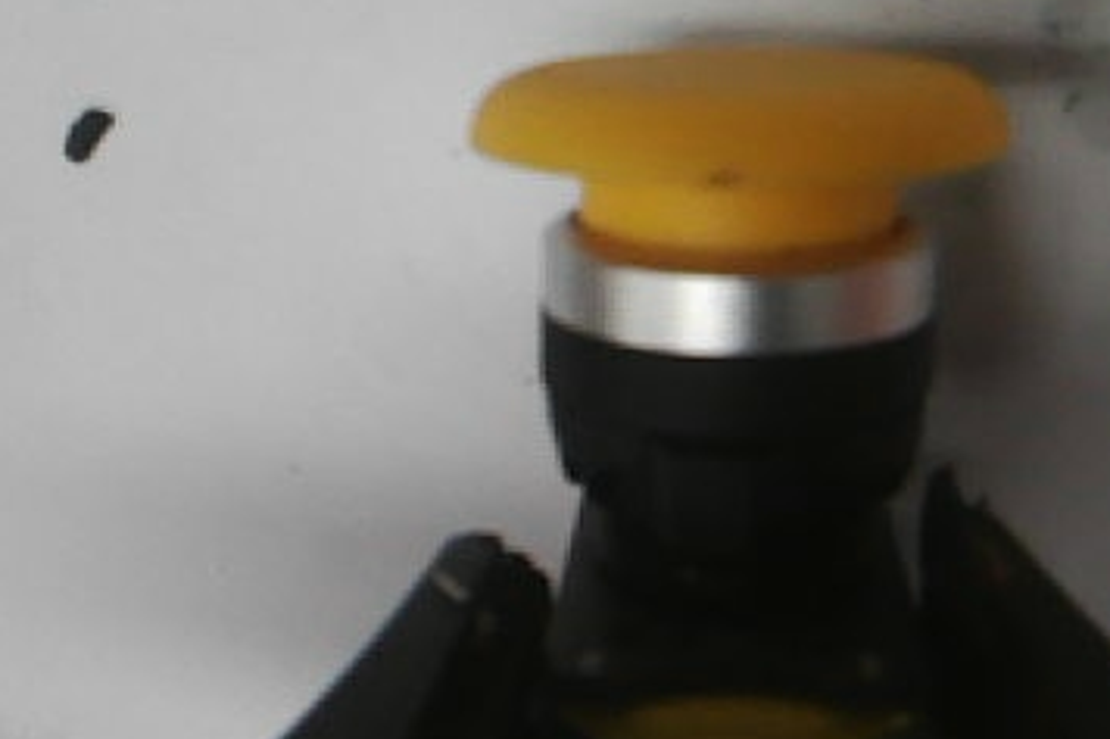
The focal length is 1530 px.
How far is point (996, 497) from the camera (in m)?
0.145
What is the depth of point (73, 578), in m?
0.162
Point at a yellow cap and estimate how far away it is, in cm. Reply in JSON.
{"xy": [724, 154], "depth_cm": 10.1}
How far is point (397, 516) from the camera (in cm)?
15.5
